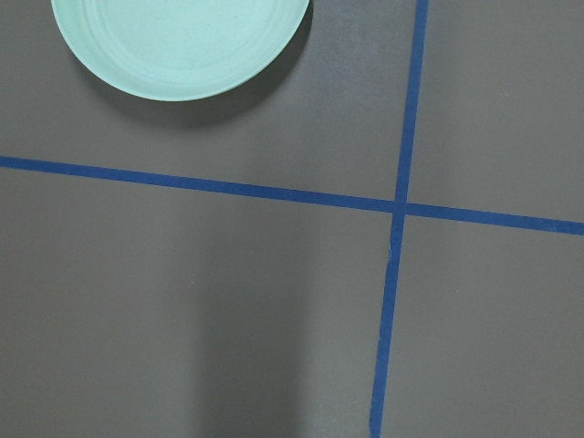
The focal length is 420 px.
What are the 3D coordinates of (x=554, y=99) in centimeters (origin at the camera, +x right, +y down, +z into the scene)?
(22.1, -10.0, 35.4)

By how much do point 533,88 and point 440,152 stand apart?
0.310ft

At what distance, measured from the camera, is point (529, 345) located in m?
0.35

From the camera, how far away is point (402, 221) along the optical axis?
1.178 ft

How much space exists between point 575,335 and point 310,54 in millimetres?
325

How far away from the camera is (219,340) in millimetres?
366

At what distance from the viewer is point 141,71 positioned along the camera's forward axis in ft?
1.22

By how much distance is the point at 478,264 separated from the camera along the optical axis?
353 millimetres

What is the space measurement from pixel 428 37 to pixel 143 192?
285 mm

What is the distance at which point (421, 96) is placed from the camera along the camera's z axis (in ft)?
1.19

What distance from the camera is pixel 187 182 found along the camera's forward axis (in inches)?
14.75

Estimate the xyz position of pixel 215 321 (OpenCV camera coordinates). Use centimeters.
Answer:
(-6.7, 9.1, 36.7)

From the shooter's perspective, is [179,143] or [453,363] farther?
[179,143]

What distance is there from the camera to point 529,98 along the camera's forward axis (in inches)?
13.98

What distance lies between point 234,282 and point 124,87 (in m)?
0.19

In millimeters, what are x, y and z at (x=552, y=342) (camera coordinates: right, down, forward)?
(214, 103, 345)

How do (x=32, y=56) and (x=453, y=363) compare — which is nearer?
(x=453, y=363)

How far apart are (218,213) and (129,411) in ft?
0.62

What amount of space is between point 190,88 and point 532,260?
323 millimetres

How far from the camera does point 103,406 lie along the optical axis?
1.218 ft

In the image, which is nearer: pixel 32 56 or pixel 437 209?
pixel 437 209
